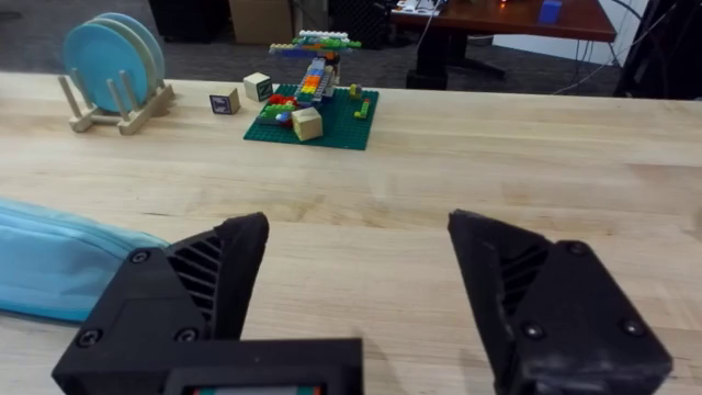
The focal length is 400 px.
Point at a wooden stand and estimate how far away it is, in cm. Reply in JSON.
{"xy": [129, 120], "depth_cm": 53.2}
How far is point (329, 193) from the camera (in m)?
0.442
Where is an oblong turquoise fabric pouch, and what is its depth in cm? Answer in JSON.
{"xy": [64, 251], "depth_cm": 28.3}
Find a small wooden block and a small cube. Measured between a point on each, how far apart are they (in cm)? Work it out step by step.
Small wooden block: pixel (225, 104), depth ≈ 56.3 cm
Small cube: pixel (257, 82), depth ≈ 58.5 cm
Gap in the image plane ≈ 5.4 cm
Depth gap = 58.5 - 56.3 = 2.2 cm
Total distance = √(gap in the image plane² + depth gap²) = √(5.4² + 2.2²) = 5.8 cm
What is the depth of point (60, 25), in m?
3.539
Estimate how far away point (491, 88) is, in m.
2.550
